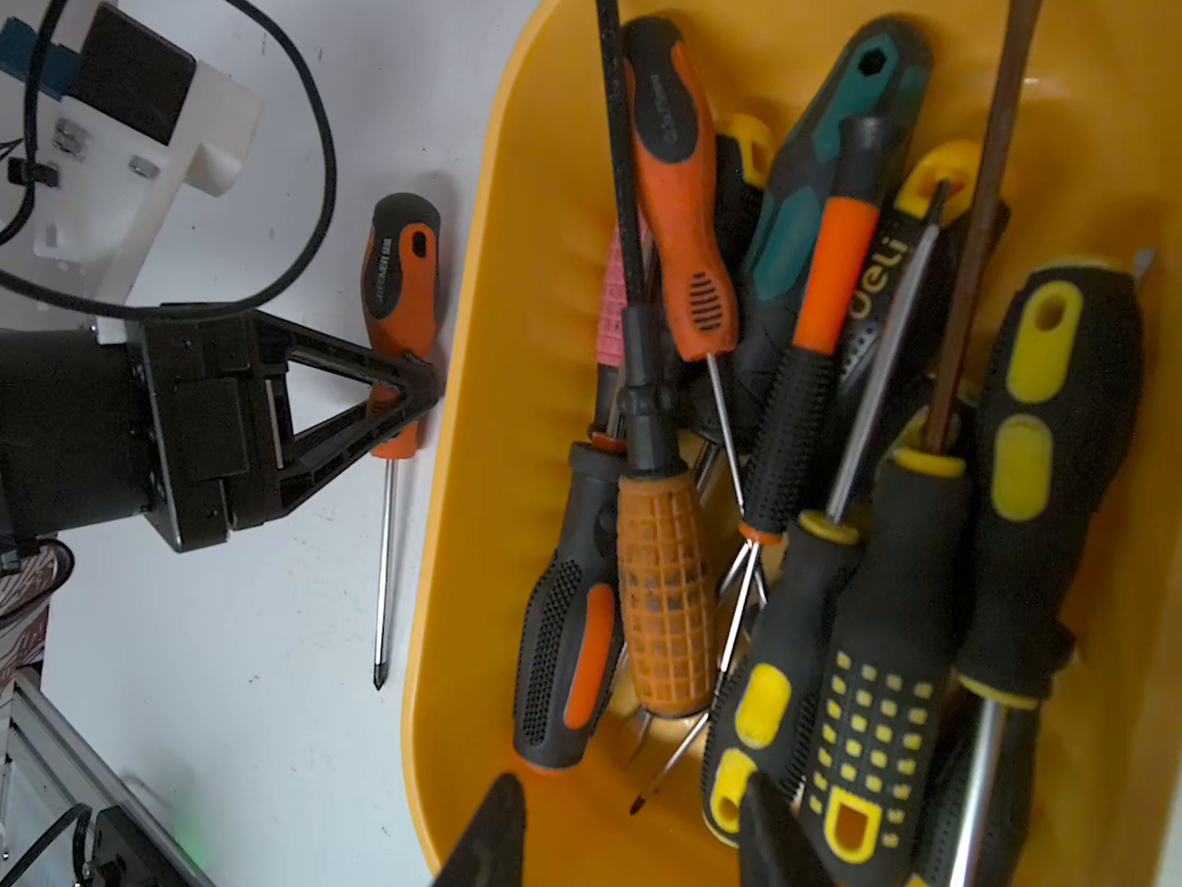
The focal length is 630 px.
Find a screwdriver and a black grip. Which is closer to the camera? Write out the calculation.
Screwdriver: pixel (404, 218), depth ≈ 24.2 cm
Black grip: pixel (560, 710), depth ≈ 18.6 cm
Comparison: 18.6 < 24.2
Closer to the camera: black grip
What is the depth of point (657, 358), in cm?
17.0
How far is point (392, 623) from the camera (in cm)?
28.2
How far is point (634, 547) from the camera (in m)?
0.169
